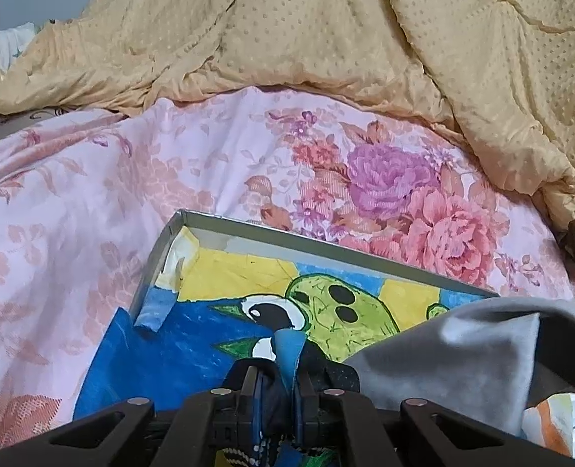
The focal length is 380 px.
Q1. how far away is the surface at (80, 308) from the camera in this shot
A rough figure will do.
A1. 0.19 metres

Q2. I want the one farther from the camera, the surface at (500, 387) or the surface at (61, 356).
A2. the surface at (61, 356)

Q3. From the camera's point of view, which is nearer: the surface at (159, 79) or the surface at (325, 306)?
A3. the surface at (325, 306)

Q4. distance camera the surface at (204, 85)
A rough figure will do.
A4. 0.49 metres

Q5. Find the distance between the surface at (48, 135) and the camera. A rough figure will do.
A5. 0.31 metres

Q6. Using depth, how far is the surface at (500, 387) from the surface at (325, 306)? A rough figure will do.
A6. 0.20 metres

